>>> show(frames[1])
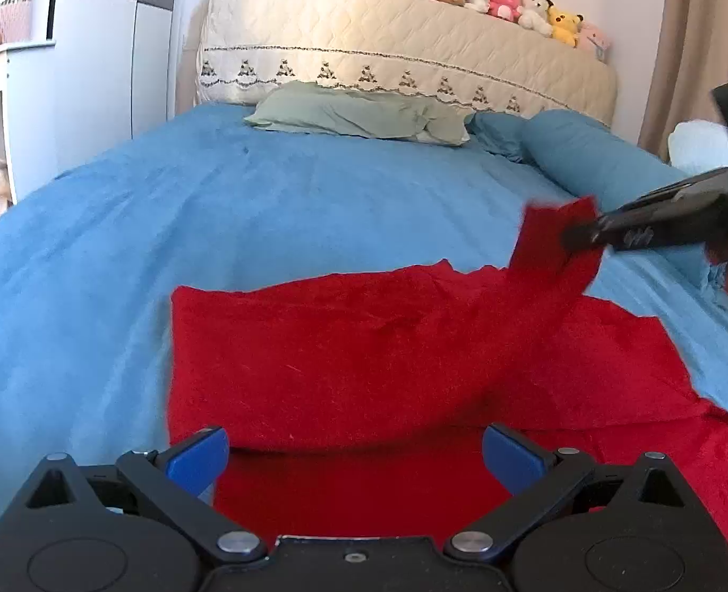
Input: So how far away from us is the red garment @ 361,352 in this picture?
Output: 26.9 cm
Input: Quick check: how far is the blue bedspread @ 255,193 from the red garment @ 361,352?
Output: 35.1 cm
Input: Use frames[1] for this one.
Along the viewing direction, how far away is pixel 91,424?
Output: 17.7 cm
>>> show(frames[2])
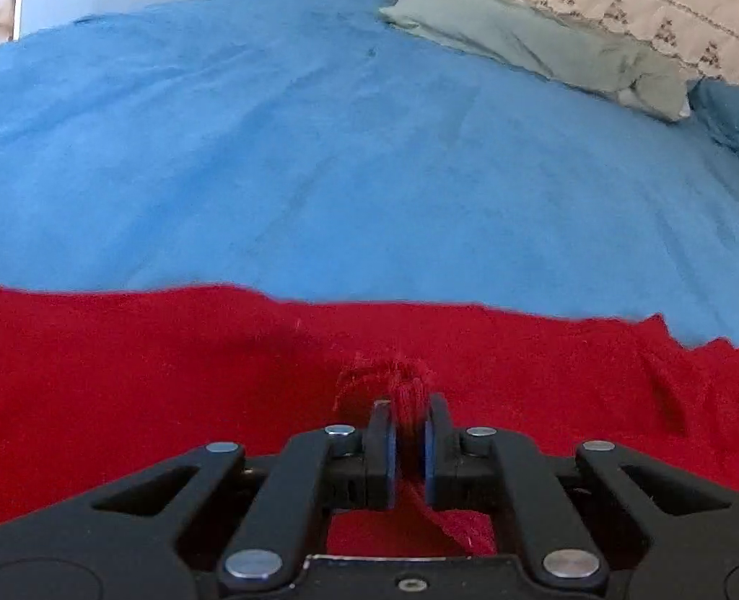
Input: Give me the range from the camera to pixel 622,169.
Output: 54.1 cm
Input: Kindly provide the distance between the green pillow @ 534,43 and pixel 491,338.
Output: 89.0 cm
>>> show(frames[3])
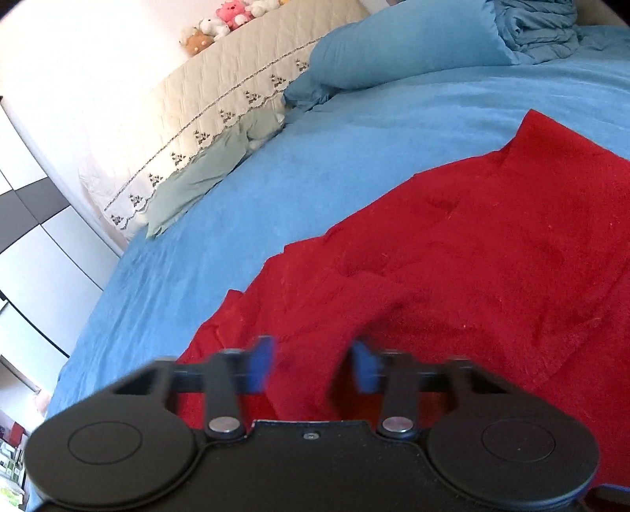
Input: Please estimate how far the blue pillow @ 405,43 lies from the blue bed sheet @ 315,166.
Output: 34.8 cm
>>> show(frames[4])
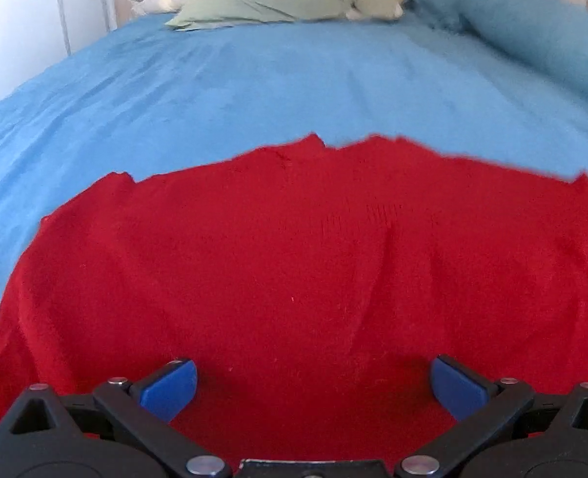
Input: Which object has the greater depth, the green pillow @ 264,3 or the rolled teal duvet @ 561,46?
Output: the green pillow
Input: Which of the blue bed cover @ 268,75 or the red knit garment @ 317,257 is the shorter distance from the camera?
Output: the red knit garment
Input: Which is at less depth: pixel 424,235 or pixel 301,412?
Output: pixel 301,412
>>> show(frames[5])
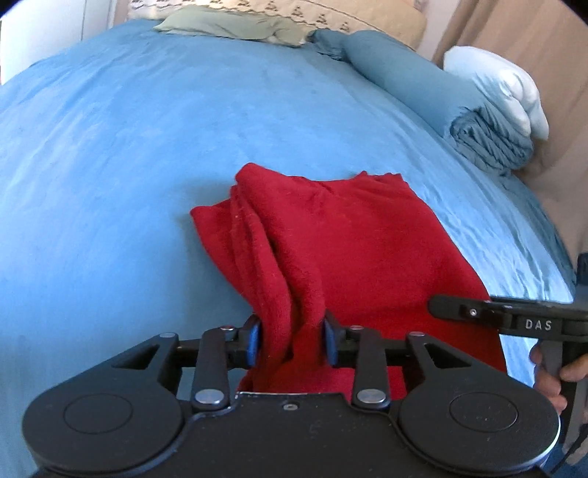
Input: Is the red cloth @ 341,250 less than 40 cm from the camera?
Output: yes
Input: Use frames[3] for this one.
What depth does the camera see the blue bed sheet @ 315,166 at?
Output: 41.9 cm
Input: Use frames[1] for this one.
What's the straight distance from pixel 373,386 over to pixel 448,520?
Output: 9.8 cm
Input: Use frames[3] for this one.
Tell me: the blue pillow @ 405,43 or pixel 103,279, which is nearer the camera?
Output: the blue pillow @ 405,43
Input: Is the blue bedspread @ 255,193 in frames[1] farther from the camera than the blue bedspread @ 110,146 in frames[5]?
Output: yes
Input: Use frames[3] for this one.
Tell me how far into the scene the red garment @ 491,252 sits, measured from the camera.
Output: 12.8 cm
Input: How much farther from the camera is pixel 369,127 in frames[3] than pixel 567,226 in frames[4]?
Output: 21.3 cm
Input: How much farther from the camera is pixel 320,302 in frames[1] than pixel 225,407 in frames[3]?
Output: 24.7 cm
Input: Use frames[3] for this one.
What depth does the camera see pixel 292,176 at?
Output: 44.3 cm
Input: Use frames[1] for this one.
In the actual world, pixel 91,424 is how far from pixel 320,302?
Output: 19.6 cm
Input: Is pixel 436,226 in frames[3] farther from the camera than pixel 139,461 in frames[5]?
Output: yes
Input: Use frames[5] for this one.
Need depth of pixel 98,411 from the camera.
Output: 4.5 cm
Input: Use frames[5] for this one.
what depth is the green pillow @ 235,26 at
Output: 83.1 cm
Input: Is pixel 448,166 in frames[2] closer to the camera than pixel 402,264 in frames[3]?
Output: no
